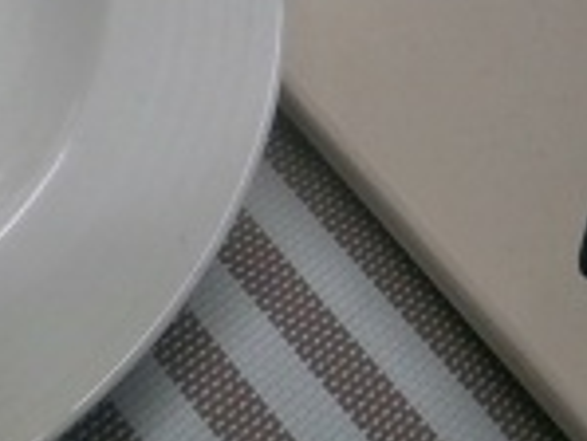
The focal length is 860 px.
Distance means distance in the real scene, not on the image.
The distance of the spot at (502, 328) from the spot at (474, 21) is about 3 inches.
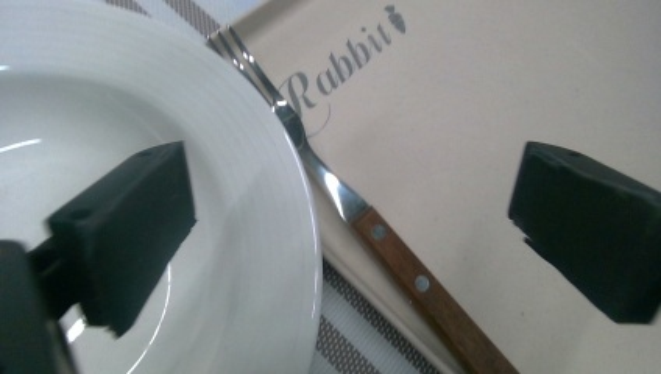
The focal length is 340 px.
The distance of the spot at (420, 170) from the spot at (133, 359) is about 6 inches.
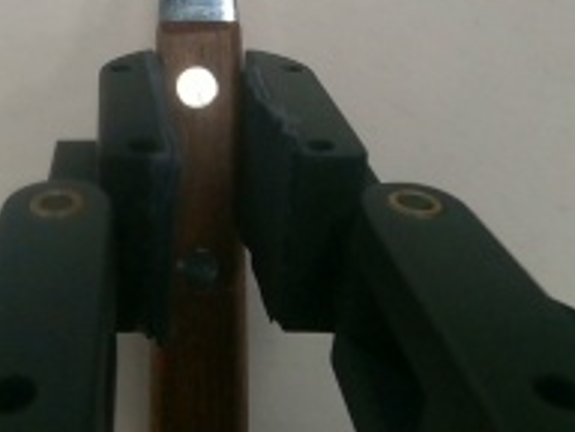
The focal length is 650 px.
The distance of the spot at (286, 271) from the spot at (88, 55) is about 2 inches.
